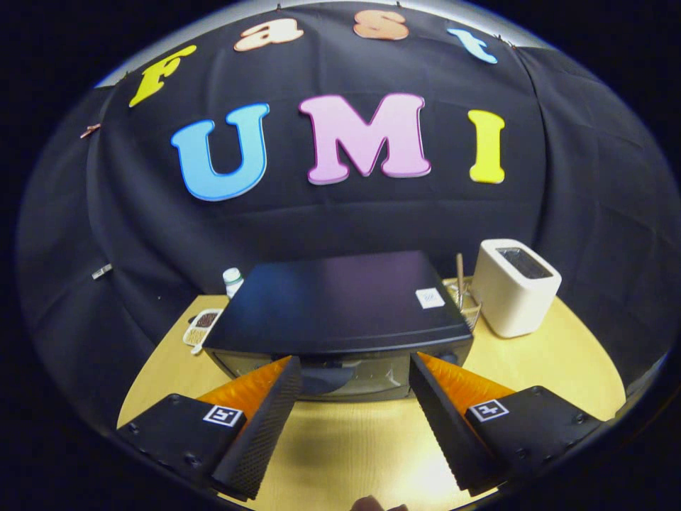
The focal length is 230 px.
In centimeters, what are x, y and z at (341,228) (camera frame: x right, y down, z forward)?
(0.3, -9.9, 75.2)

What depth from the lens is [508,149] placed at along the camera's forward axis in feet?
2.065

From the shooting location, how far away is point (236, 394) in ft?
0.295

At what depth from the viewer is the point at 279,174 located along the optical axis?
67.1 cm

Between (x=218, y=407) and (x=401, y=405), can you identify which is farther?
(x=401, y=405)

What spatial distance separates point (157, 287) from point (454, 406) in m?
1.103

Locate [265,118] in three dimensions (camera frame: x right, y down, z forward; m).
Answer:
(-0.243, -0.495, 0.582)

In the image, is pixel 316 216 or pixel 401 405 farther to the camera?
pixel 316 216

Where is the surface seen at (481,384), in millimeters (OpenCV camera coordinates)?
(70, 74, 84)

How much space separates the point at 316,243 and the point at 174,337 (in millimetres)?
567

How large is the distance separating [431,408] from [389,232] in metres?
0.706

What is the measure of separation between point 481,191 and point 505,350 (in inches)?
25.28

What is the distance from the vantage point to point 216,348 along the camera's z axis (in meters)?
0.222

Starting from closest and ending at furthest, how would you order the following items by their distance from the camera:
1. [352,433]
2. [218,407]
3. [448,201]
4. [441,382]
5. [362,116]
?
[218,407] → [441,382] → [352,433] → [362,116] → [448,201]

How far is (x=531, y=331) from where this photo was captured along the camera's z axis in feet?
1.065

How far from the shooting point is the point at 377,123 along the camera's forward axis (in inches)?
23.82

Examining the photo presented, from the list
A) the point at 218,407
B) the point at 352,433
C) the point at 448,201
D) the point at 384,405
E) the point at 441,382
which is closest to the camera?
the point at 218,407

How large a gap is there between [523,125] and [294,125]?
90.2cm

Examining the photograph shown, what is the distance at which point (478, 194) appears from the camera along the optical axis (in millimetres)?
707

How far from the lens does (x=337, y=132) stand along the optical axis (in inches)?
24.29

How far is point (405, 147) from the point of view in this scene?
2.098 ft

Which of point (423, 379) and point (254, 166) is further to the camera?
point (254, 166)

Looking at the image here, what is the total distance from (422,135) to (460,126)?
164 mm
